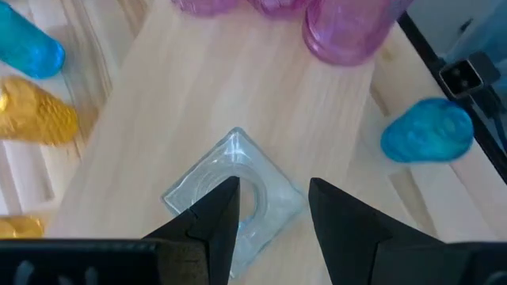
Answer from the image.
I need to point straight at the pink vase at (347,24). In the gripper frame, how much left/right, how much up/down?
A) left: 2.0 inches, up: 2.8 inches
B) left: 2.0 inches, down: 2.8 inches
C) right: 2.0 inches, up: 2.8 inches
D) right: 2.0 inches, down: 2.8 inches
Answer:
C
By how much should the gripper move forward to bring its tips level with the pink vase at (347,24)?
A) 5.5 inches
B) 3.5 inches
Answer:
B
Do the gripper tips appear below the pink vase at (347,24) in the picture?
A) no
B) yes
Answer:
B
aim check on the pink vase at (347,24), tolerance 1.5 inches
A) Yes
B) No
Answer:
B
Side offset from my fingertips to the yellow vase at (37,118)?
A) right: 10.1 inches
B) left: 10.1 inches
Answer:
B
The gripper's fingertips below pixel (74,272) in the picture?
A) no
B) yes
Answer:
A
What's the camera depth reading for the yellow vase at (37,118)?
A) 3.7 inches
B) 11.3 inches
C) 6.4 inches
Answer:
B
